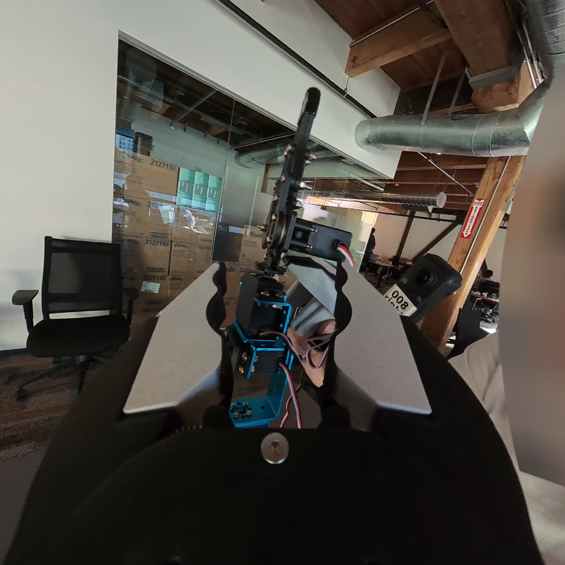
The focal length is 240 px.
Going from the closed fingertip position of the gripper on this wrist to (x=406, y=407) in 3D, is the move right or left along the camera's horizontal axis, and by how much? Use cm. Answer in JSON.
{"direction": "right", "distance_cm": 3.2}

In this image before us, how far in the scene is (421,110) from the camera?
9.829ft

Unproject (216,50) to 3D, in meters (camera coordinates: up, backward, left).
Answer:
(1.896, -1.939, 0.538)

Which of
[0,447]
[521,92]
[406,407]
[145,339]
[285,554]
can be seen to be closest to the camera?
[285,554]

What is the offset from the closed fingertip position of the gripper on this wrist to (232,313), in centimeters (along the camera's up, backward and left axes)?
(-39.2, -270.6, 60.4)

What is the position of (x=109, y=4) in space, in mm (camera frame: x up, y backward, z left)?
(1802, -1539, 1126)

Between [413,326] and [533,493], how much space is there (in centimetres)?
38.5

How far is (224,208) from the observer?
98.37 inches

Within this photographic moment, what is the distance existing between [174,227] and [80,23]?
4.506ft

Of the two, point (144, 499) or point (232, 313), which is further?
point (232, 313)

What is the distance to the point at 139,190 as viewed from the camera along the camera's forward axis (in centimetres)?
202.6

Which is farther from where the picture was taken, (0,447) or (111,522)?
(0,447)

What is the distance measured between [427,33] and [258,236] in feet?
7.579

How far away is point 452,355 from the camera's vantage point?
2194 mm

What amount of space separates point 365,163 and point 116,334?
348.9cm

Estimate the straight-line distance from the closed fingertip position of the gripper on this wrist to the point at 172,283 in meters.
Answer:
2.557

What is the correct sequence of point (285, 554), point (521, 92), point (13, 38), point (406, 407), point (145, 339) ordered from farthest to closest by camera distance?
point (521, 92) → point (13, 38) → point (145, 339) → point (406, 407) → point (285, 554)

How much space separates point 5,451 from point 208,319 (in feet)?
6.582

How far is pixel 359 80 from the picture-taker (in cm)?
279.6

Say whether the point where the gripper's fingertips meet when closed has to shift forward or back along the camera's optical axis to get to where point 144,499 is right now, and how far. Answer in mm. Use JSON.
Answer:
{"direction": "back", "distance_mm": 109}

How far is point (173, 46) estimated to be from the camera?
1778 millimetres

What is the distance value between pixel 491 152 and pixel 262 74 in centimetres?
219.4

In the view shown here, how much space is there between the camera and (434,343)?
3072 millimetres

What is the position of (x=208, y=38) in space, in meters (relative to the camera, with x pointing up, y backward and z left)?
(1.935, -1.883, 0.590)

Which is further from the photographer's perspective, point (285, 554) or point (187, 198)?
point (187, 198)

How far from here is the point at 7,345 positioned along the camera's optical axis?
1800 millimetres

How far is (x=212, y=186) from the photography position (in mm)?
2355
